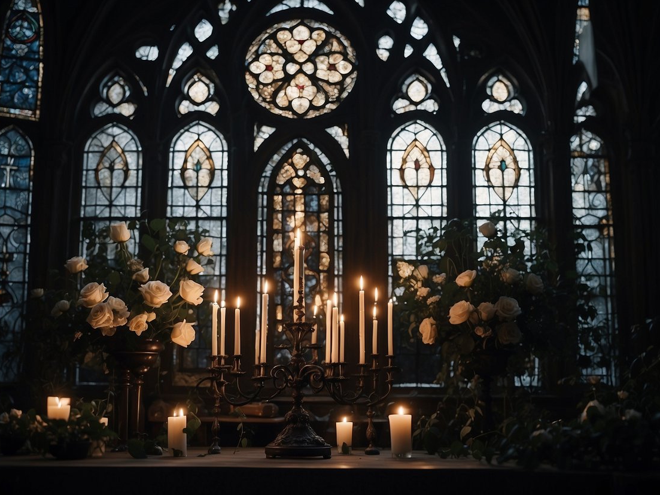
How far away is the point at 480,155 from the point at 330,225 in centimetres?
169

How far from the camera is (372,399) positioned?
4.58 metres

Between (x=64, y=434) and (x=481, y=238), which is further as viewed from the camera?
(x=481, y=238)

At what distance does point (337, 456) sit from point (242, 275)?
443 centimetres

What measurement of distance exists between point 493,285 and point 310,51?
494 centimetres

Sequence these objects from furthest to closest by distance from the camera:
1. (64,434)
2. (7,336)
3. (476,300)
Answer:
(7,336) → (476,300) → (64,434)

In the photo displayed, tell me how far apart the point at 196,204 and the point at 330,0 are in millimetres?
2585

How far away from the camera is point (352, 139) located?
9.15 m

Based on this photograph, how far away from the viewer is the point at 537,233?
6.56 m

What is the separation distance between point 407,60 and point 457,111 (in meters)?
0.76

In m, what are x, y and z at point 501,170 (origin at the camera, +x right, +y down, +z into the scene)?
(1.72, -0.77, 9.13)

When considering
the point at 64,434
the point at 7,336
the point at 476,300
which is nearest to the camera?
the point at 64,434

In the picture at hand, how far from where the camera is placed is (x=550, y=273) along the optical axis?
26.3 feet

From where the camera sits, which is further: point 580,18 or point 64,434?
point 580,18

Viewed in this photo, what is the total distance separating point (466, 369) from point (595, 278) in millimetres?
4072

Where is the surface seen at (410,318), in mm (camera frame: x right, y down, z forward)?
(513, 449, 5788)

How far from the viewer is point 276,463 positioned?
12.2 feet

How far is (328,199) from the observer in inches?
355

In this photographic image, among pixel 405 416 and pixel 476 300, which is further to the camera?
pixel 476 300

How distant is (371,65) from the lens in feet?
30.5

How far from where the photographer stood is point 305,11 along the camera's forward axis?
953 centimetres

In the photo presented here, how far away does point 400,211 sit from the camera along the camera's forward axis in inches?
354

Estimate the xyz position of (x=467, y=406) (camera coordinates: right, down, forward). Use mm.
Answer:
(1076, 1245, 7127)
